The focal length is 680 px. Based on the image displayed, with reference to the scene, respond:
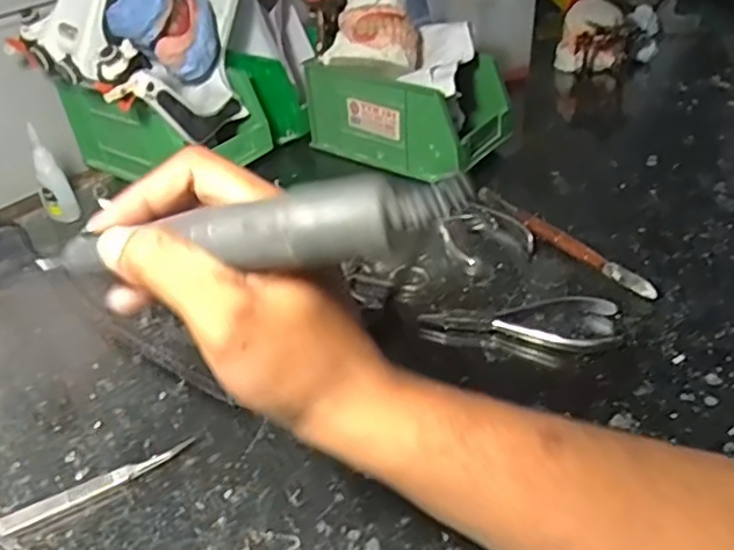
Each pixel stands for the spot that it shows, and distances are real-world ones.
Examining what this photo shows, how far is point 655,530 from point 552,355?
0.616 feet

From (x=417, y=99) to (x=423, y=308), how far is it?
0.202 m

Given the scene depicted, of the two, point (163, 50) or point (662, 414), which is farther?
point (163, 50)

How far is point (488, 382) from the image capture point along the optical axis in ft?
1.351

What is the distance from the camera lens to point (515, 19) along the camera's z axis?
757 mm

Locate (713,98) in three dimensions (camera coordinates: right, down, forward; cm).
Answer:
(37.7, -19.3, 73.9)

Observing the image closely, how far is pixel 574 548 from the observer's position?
24.8 centimetres

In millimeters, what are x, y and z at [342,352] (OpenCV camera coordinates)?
(-10, 30, 260)

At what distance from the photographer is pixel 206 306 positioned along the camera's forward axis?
239 mm

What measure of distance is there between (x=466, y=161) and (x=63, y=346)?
13.78 inches

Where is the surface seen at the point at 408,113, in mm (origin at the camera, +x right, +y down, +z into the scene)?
(36, -141, 589)

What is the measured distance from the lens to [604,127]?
804 mm

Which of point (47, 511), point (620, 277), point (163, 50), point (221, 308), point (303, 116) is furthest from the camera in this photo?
point (303, 116)

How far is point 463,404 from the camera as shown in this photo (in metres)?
0.268

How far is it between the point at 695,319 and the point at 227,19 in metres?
0.463

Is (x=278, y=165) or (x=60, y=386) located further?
(x=278, y=165)

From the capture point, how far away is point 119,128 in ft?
1.991

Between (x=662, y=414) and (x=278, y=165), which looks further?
(x=278, y=165)

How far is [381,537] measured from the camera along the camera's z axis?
0.332 m

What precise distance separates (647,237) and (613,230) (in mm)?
25

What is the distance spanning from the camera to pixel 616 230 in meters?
0.534

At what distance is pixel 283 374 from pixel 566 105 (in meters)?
0.688

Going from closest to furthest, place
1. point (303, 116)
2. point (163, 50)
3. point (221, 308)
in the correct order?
point (221, 308)
point (163, 50)
point (303, 116)
